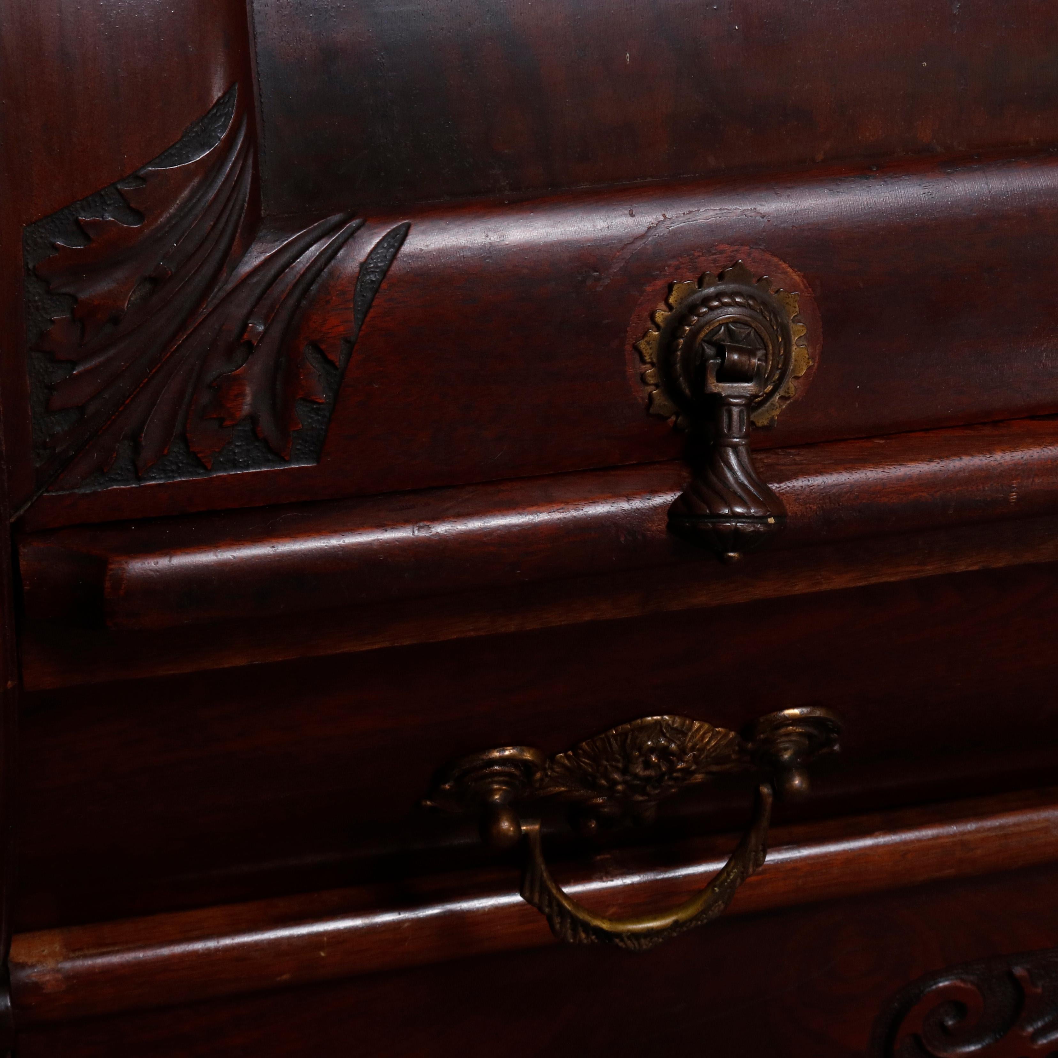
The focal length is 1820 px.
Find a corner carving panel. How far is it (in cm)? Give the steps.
Pixel: (188, 321)
Edge pixels: (36, 492), (338, 213)
Apparent span = √((338 - 36)² + (492 - 213)²) = 411 px
Actual span ≈ 9.0 cm
Depth = focal length · actual span / apparent span = 1820 · 9.0 / 411 = 39.9 cm
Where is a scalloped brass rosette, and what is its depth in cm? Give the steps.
Pixel: (702, 325)
Edge pixels: (643, 361), (800, 321)
Apparent span = √((800 - 643)² + (361 - 321)²) = 162 px
Actual span ≈ 3.7 cm
Depth = focal length · actual span / apparent span = 1820 · 3.7 / 162 = 41.6 cm
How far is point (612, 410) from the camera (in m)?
0.423
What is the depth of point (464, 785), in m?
0.452
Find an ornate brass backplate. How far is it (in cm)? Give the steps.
Pixel: (631, 797)
Edge pixels: (424, 803), (837, 746)
Apparent span = √((837 - 424)² + (803 - 746)²) = 417 px
Actual span ≈ 10.4 cm
Depth = focal length · actual span / apparent span = 1820 · 10.4 / 417 = 45.4 cm
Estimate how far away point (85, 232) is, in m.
0.390
